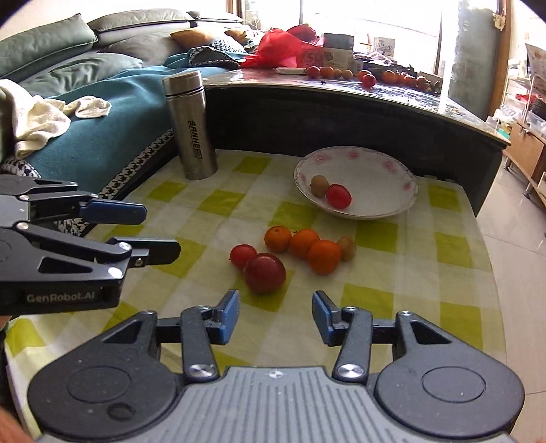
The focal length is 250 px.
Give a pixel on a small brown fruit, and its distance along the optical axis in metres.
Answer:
[319,186], 0.343 metres

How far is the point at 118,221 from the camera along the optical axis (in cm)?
16.3

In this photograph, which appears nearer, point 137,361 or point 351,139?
point 137,361

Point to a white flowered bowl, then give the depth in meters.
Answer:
[392, 191], 0.348 meters

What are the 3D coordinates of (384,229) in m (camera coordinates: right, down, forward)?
(0.143, -0.010, 0.314)

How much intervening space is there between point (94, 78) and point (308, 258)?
95.6 cm

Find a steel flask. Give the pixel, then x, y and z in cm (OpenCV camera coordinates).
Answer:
(191, 126), at (-13.2, -17.3, 35.8)

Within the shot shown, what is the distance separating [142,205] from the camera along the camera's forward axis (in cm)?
17.7

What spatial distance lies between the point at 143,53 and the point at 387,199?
1.262 meters

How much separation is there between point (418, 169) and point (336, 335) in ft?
1.332

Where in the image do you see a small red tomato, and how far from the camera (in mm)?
[242, 256], 270 mm

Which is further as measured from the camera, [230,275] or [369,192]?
[369,192]

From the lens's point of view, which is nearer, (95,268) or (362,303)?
(95,268)

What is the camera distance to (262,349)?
21.5 centimetres

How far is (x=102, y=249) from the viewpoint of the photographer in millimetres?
109

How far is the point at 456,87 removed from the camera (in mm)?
1810

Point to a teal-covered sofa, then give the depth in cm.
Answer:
(98,141), 31.5 cm

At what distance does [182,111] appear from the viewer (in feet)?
1.112

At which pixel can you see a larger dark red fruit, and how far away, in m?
(264,273), 0.241 m

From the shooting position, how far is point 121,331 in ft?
0.233

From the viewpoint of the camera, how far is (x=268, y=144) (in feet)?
1.510

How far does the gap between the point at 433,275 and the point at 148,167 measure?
0.517 meters

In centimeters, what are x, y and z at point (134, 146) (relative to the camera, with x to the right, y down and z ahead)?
(-25.9, -16.7, 39.6)
